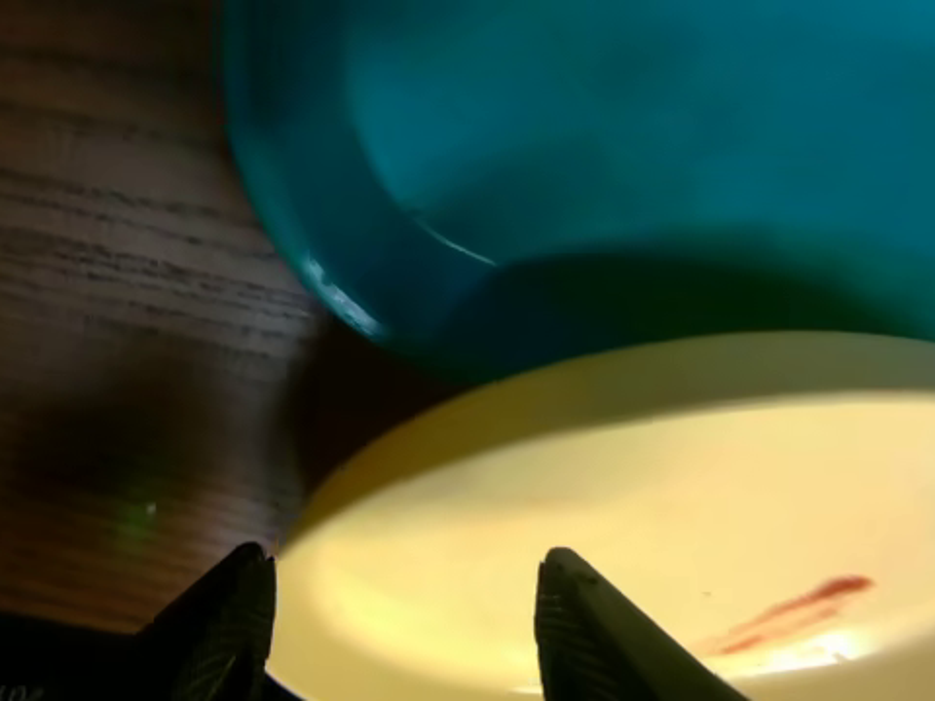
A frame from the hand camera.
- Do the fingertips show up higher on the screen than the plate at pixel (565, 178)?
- No.
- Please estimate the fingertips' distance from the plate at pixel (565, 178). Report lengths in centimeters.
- About 6.8 centimetres.
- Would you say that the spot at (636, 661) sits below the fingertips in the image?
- Yes.
